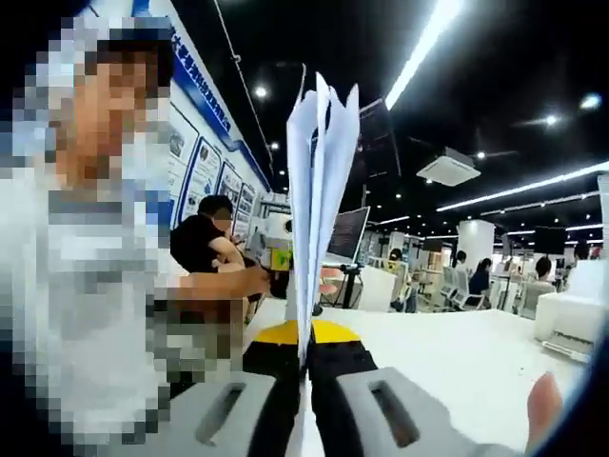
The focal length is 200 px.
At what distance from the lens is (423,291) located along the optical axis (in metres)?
3.969

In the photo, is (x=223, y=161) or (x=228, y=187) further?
(x=228, y=187)

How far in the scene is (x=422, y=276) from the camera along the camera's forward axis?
158.80 inches

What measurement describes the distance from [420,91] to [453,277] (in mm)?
2893

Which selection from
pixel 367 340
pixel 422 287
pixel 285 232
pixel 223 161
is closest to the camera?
pixel 285 232

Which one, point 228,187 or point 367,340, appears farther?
point 228,187

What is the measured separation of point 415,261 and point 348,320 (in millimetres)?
4696

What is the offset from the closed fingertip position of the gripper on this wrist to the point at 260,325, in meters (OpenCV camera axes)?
(-0.115, 0.162, 0.291)

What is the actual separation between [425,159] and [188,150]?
11.371ft

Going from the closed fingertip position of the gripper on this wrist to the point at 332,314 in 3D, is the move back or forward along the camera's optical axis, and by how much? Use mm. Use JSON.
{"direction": "forward", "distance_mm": 450}

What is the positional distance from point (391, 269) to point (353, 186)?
1.905 meters

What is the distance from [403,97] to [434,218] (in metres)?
3.972

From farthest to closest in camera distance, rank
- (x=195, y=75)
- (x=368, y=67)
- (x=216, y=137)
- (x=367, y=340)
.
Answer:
1. (x=216, y=137)
2. (x=368, y=67)
3. (x=195, y=75)
4. (x=367, y=340)

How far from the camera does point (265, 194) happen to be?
200.27 inches

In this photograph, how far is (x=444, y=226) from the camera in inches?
185.15

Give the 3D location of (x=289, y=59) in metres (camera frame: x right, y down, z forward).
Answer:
(-0.179, -1.983, 1.674)

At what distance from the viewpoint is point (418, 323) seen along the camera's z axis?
53.6cm

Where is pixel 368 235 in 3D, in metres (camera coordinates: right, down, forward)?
(1.565, 0.111, 4.777)

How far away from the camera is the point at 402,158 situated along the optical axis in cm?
320.1

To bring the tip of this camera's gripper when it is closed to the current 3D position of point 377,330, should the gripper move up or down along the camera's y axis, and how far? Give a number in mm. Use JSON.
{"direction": "down", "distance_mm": 214}

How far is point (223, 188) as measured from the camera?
2.819m

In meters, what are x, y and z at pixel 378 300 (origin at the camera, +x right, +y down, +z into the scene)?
(0.786, 0.746, 1.968)

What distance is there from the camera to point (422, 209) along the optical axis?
478.6 cm

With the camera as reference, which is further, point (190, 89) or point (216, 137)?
point (216, 137)

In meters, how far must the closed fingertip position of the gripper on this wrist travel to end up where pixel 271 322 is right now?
0.372

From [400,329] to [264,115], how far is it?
3362mm

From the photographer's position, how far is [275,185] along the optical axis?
5079 millimetres
